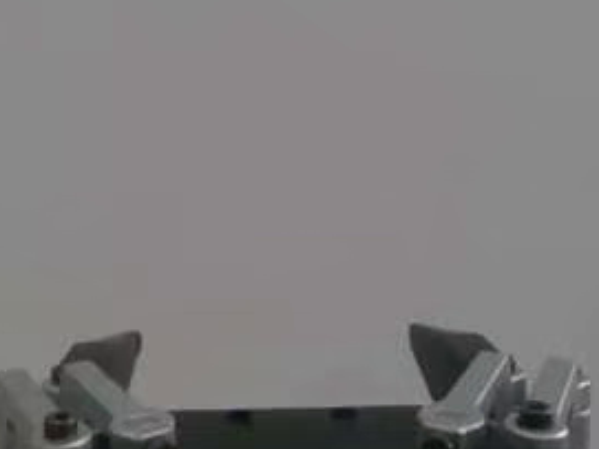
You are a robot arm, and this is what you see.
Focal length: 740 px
distance camera to the surface at (237,149) (cm) ... 40.0
the surface at (208,140) depth (cm) ... 39.9
the surface at (345,80) camera distance (cm) ... 39.9
the surface at (12,153) depth (from camera) (cm) ... 39.7
the surface at (584,204) range from camera (cm) ... 43.6
